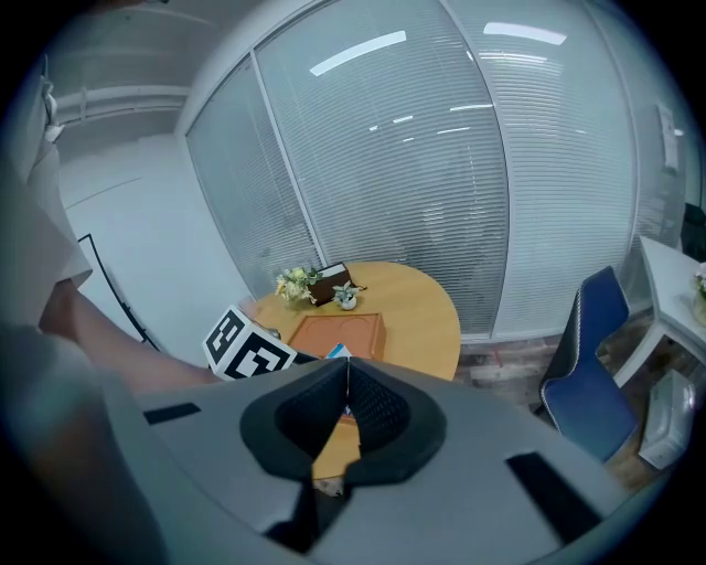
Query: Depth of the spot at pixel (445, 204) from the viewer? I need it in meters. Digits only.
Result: 0.722
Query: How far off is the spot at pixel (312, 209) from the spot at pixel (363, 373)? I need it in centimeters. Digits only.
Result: 103.7
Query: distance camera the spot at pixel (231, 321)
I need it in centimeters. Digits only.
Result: 15.9
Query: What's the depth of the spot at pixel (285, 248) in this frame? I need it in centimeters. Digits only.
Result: 120.0
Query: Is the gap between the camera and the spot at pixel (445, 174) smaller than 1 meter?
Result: yes
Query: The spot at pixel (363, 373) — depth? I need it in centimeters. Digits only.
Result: 8.4
